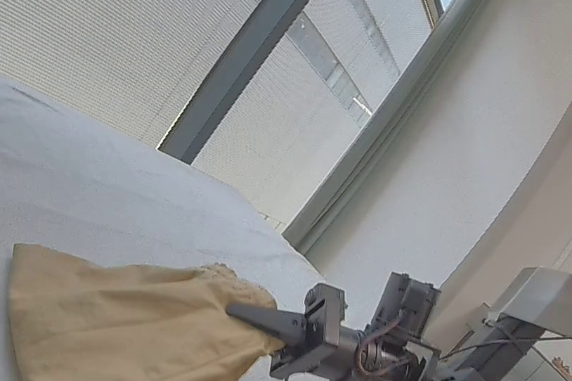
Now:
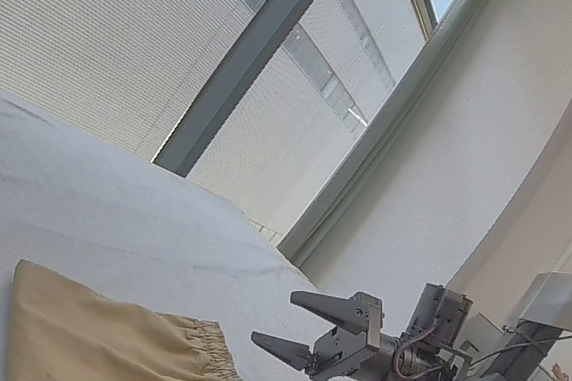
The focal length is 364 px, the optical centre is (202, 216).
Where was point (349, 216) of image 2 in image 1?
[354, 205]
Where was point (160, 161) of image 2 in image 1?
[165, 147]
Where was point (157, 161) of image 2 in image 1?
[162, 147]
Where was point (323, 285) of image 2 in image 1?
[328, 272]
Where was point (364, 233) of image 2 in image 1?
[368, 223]
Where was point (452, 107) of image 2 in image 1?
[458, 97]
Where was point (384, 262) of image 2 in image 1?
[388, 252]
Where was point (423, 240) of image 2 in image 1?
[428, 229]
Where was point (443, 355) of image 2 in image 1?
moved
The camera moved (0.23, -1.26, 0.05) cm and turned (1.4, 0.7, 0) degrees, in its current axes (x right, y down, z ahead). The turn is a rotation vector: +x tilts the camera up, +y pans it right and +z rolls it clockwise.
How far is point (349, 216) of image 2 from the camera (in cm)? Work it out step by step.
Same point in image 1: (354, 205)
Lens distortion: too large to triangulate
Estimated depth: about 209.2 cm
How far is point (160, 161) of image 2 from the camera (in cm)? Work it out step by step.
Same point in image 1: (165, 147)
Lens distortion: small
Corrected for the turn = (165, 147) rotated by (-1.4, -0.7, 0) degrees = (161, 156)
Shift in y = 156 - 161 = -5 px, too small to triangulate
Estimated depth: about 156.4 cm
